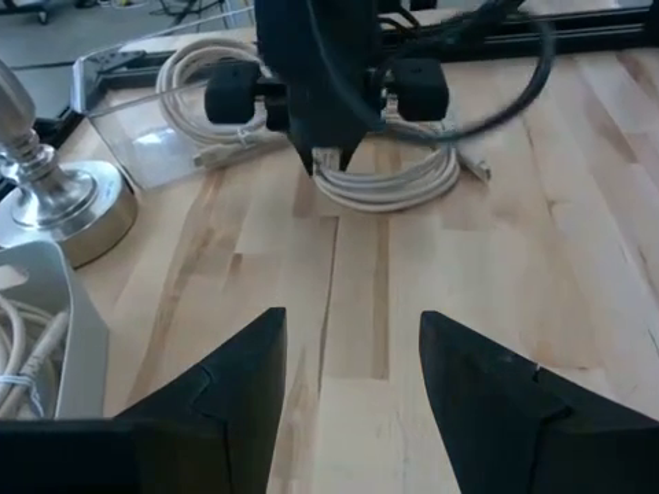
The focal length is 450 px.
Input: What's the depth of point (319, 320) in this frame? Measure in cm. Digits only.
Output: 32.7
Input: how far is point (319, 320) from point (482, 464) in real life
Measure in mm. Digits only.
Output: 255
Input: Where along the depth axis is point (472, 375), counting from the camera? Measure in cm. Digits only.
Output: 7.8
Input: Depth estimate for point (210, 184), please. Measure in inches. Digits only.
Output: 17.9
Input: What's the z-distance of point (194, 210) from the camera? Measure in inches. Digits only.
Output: 16.9
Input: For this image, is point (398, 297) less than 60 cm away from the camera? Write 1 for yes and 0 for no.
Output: 1
